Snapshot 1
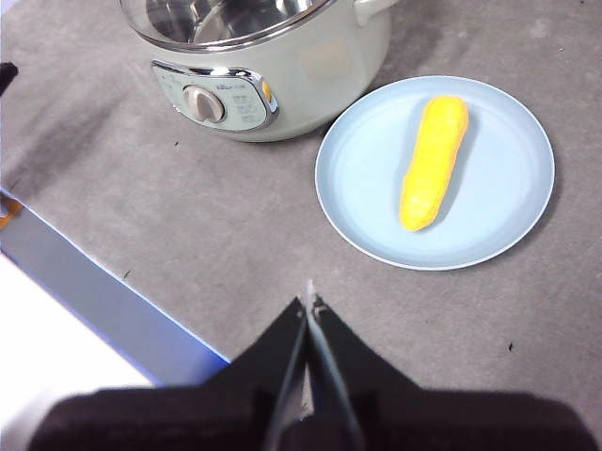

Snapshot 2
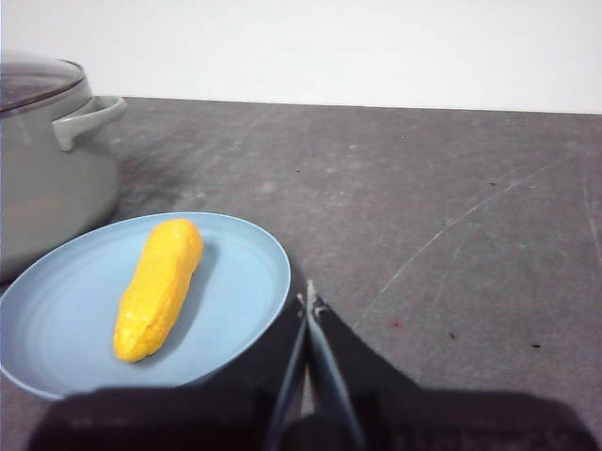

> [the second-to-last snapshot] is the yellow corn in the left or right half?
right
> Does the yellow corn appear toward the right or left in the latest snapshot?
left
